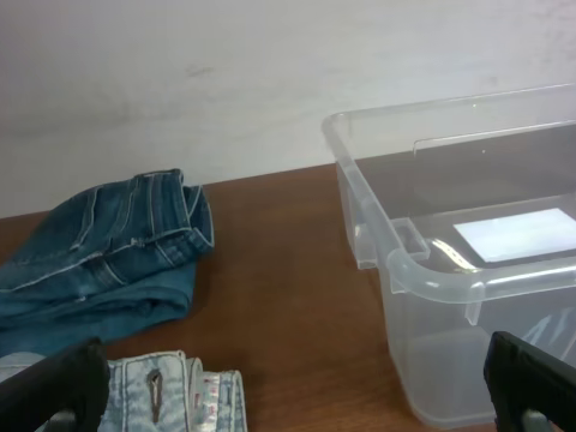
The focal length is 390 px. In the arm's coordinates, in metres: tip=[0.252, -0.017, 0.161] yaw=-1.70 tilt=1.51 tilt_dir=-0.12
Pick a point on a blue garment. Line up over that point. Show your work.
Blue garment: at (97, 277)
Going straight down, the gripper lands: below the image
Gap right in the image ≈ -0.191 m
Gap up in the image ≈ 0.204 m
Image right, in the arm's axes = (cos(yaw), sin(yaw)) = (cos(-1.70), sin(-1.70)) = (-0.129, -0.992)
Image up, in the arm's axes = (-sin(yaw), cos(yaw)) = (0.992, -0.129)
Move = gap right × image right + gap up × image up = -0.191 × (-0.129, -0.992) + 0.204 × (0.992, -0.129) = (0.227, 0.163) m
Goal = tip + move = (0.252, -0.017) + (0.227, 0.163) = (0.479, 0.146) m
Length of the move = √(0.227² + 0.163²) = 0.279 m
Already lined up (within 0.02 m)? 0.279 ≥ 0.02, so no
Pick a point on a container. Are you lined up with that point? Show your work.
Container: at (510, 190)
Going straight down, the gripper lands: below the image
Gap right in the image ≈ 0.230 m
Gap up in the image ≈ 0.339 m
Image right, in the arm's axes = (cos(yaw), sin(yaw)) = (cos(-1.70), sin(-1.70)) = (-0.129, -0.992)
Image up, in the arm's axes = (-sin(yaw), cos(yaw)) = (0.992, -0.129)
Move = gap right × image right + gap up × image up = 0.230 × (-0.129, -0.992) + 0.339 × (0.992, -0.129) = (0.307, -0.272) m
Goal = tip + move = (0.252, -0.017) + (0.307, -0.272) = (0.559, -0.289) m
Length of the move = √(0.307² + (-0.272)²) = 0.410 m
Lined up (within 0.02 m)? 0.410 ≥ 0.02, so no
